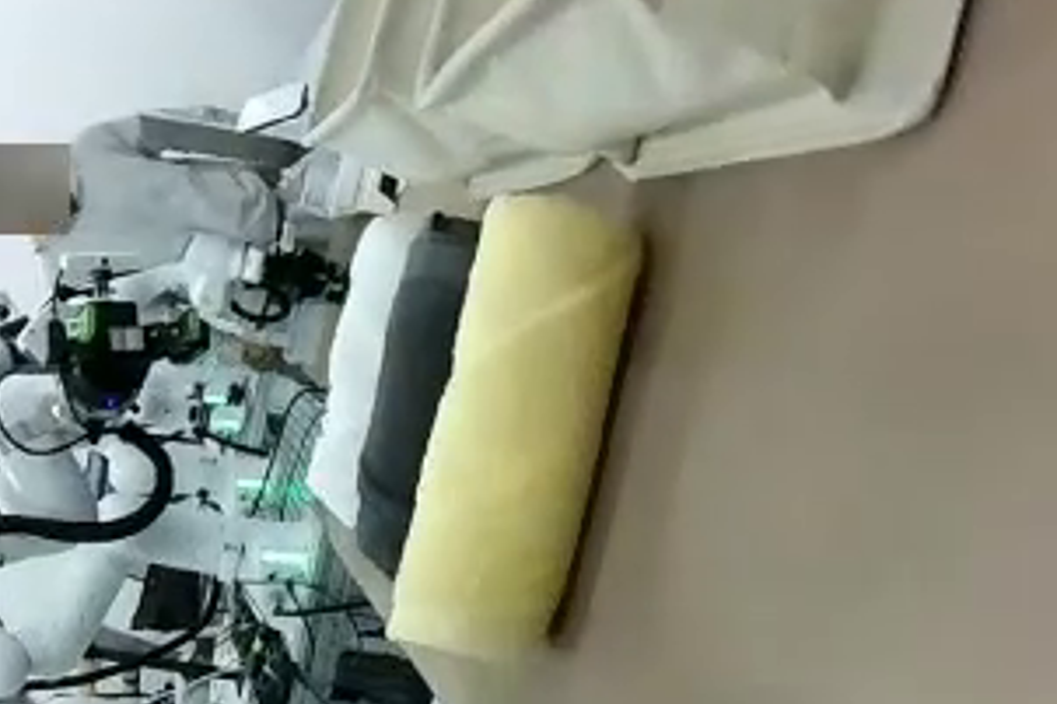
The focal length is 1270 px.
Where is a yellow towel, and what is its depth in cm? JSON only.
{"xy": [512, 453], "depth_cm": 56.3}
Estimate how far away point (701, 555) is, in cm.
47.9
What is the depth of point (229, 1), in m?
4.516
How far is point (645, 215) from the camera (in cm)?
60.7
